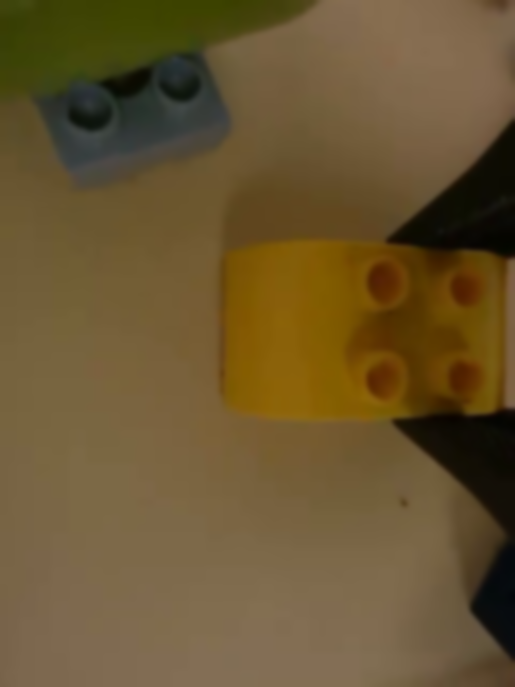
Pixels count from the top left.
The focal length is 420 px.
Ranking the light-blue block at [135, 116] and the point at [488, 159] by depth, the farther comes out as the light-blue block at [135, 116].
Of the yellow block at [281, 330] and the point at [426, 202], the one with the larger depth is the point at [426, 202].
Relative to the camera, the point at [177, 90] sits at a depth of 8 centimetres.
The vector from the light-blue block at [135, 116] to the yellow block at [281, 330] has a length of 5 centimetres.
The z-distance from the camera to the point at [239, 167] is 10 centimetres.
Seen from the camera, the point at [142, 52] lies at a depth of 6 centimetres.
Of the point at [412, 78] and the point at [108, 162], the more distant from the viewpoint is the point at [412, 78].
